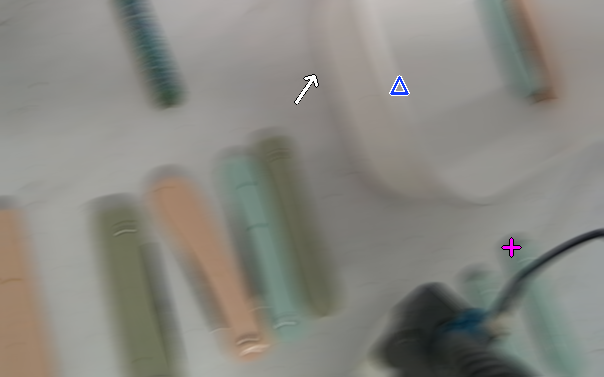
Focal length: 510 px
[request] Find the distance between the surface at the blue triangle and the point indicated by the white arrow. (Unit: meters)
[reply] 0.070
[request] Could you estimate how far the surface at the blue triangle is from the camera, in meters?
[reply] 0.362
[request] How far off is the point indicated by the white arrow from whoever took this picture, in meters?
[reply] 0.326
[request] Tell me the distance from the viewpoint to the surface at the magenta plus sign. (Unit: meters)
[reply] 0.394
